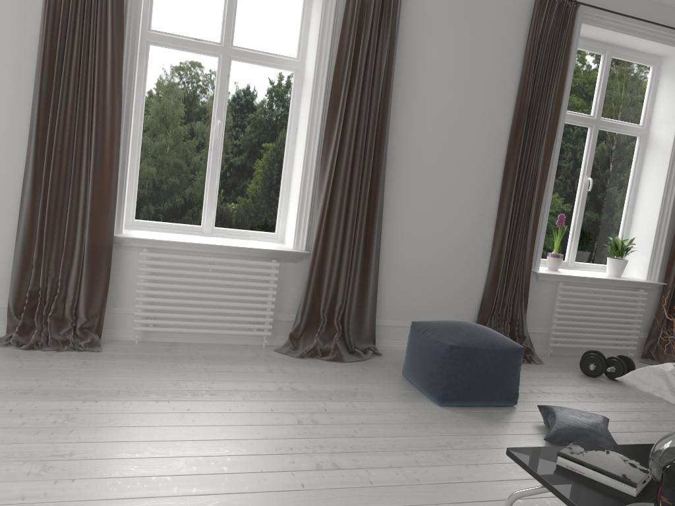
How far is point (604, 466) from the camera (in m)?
2.010
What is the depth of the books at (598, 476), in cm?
201.4
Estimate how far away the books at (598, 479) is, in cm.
201.2
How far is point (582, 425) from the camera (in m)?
3.019
